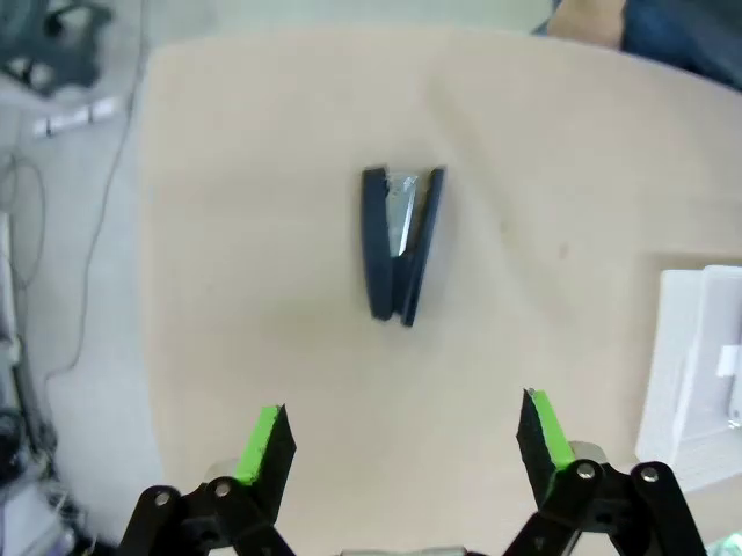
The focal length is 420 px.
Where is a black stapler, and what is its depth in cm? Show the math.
Position in the image: (398, 217)
Endpoints: (381, 318), (403, 179)
Size in pixels = sqrt((403 - 381)^2 + (318 - 179)^2) = 141 px
Actual size ≈ 10.7 cm
Depth = focal length * actual size / size in pixels = 420 * 10.7 / 141 = 31.9 cm
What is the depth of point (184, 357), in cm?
34.8
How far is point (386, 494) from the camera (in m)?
0.367
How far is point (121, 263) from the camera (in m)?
1.209
